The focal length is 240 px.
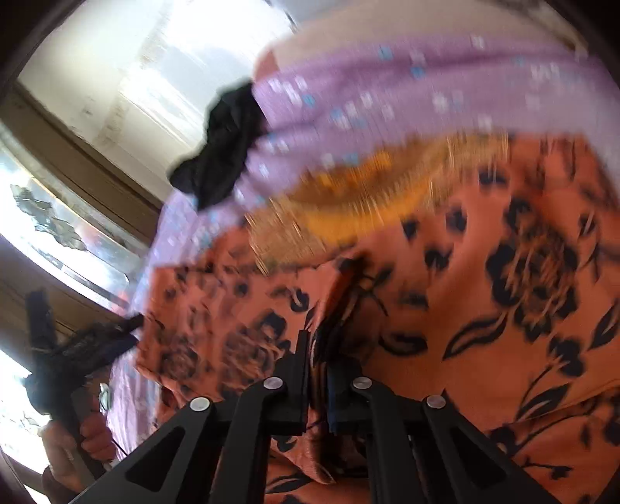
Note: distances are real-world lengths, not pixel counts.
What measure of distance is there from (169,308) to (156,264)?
377 mm

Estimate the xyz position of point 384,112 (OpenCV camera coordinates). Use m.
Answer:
(0.097, -0.222, 0.264)

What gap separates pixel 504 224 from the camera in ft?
0.30

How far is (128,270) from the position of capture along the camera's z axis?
0.83 m

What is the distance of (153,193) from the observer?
0.94 m

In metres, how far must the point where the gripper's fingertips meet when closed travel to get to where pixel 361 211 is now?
0.11

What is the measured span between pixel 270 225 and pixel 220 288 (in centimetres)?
8.5

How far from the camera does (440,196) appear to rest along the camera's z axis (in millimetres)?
145

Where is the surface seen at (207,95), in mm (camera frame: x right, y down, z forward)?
(-714, -1189, 1150)

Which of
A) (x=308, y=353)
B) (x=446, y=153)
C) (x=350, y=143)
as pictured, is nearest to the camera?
(x=308, y=353)

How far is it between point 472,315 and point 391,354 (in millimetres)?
46

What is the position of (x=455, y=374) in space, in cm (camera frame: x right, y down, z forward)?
(6.5, 4.7, 9.0)

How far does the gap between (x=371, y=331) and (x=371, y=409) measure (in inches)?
2.42

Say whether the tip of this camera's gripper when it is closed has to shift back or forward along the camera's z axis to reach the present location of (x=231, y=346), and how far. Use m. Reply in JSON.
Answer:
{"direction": "forward", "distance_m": 0.058}

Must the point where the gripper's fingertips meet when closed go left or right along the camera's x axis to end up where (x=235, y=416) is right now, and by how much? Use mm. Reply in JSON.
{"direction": "left", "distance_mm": 25}

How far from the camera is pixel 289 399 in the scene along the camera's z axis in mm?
75

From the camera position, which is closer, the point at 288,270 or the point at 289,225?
the point at 288,270

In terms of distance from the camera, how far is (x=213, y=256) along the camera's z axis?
289 millimetres

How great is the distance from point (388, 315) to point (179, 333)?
8.89 inches

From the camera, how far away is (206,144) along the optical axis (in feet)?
1.71

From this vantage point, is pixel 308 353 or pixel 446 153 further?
pixel 446 153

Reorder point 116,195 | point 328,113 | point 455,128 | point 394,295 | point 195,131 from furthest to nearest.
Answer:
point 195,131, point 116,195, point 328,113, point 455,128, point 394,295

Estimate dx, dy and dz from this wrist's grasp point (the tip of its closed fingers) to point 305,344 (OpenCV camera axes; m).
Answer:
(-0.005, -0.005, -0.025)

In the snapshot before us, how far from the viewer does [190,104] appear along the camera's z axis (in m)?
1.16

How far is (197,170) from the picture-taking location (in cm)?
43.4
